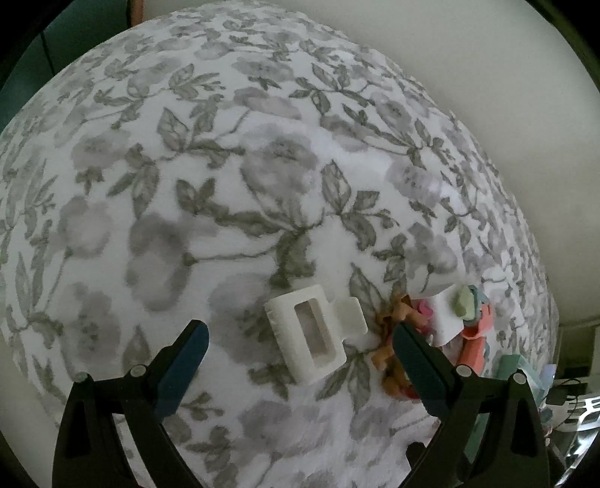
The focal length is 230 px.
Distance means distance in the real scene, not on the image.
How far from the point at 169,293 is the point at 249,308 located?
5.2 centimetres

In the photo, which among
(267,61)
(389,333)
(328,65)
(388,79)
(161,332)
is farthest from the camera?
(388,79)

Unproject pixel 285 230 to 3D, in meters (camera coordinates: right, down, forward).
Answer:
(-0.009, -0.019, 0.156)

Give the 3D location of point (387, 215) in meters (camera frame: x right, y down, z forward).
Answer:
(0.075, -0.036, 0.184)

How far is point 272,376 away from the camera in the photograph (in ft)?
0.432

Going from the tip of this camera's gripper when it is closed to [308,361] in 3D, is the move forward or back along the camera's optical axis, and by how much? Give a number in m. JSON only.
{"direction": "back", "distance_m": 0.018}

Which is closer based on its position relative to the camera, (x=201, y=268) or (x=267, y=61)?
(x=201, y=268)

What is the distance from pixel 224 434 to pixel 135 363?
7.4cm

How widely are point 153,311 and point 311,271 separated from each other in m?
0.107

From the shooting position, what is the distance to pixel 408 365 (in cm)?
8.8

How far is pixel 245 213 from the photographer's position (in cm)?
15.1

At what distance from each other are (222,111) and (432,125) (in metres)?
0.286

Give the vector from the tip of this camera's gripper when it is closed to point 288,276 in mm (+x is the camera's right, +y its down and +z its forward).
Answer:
(-7, -23, 19)

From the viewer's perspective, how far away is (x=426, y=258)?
0.186 m

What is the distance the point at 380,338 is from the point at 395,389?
0.042 meters

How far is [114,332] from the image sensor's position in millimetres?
108

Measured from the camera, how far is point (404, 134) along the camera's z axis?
0.225 m

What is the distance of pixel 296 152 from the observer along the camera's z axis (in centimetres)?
17.2

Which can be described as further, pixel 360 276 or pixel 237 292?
pixel 360 276

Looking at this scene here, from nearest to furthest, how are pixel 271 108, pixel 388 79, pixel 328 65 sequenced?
1. pixel 271 108
2. pixel 328 65
3. pixel 388 79

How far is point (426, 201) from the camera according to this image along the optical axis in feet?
0.665

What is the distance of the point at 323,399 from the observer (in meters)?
0.136

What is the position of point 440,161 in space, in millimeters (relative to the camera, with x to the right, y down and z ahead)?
(179, -122, 234)

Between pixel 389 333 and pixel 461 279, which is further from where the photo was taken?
pixel 461 279

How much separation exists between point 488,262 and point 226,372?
29.2 cm

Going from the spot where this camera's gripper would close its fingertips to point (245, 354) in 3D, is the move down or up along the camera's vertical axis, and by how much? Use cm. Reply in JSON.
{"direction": "down", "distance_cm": 2.4}

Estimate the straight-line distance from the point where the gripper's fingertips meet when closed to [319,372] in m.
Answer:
0.034
